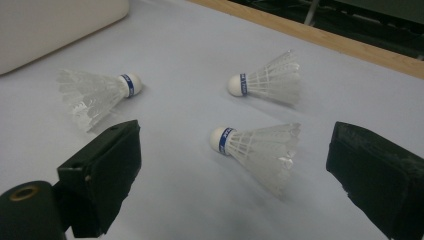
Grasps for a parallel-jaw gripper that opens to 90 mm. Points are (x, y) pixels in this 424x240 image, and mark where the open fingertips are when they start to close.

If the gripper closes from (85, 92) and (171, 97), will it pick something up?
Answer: No

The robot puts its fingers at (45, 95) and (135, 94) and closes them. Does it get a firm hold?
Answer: Yes

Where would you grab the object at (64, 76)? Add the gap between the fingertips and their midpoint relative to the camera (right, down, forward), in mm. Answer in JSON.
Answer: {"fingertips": [[61, 82], [124, 107]], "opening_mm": 81, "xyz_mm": [-123, -26, 221]}

